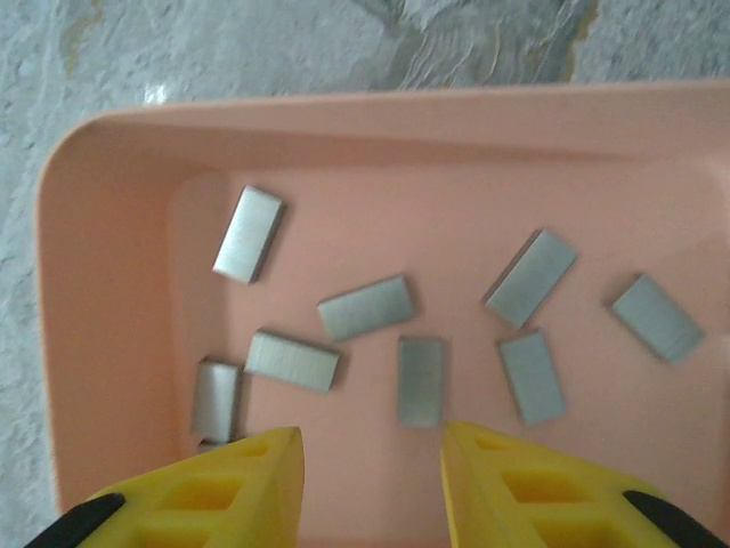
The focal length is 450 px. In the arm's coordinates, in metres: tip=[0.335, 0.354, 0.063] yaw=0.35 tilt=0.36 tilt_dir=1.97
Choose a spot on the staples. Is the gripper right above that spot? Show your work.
Staples: at (365, 308)
Going straight down, the gripper lands at: (373, 380)
Offset right in the picture ≈ -0.001 m
Offset up in the picture ≈ 0.023 m
Picture right, in the arm's axes = (cos(yaw), sin(yaw)) = (cos(0.35), sin(0.35)) = (0.939, 0.343)
Picture up, in the arm's axes = (-sin(yaw), cos(yaw)) = (-0.343, 0.939)
Move = offset right × picture right + offset up × picture up = -0.001 × (0.939, 0.343) + 0.023 × (-0.343, 0.939) = (-0.009, 0.021) m
Target = tip + move = (0.335, 0.354) + (-0.009, 0.021) = (0.326, 0.375) m
Length of the move = √((-0.009)² + 0.021²) = 0.023 m
Lined up (within 0.02 m)? 0.023 ≥ 0.02, so no
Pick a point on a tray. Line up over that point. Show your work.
Tray: at (103, 285)
Going straight down, the gripper lands at: (373, 380)
Offset right in the picture ≈ -0.067 m
Offset up in the picture ≈ 0.032 m
Picture right, in the arm's axes = (cos(yaw), sin(yaw)) = (cos(0.35), sin(0.35)) = (0.939, 0.343)
Picture up, in the arm's axes = (-sin(yaw), cos(yaw)) = (-0.343, 0.939)
Move = offset right × picture right + offset up × picture up = -0.067 × (0.939, 0.343) + 0.032 × (-0.343, 0.939) = (-0.074, 0.007) m
Target = tip + move = (0.335, 0.354) + (-0.074, 0.007) = (0.261, 0.361) m
Length of the move = √((-0.074)² + 0.007²) = 0.074 m
Lined up to begin with (within 0.02 m)? 0.074 ≥ 0.02, so no
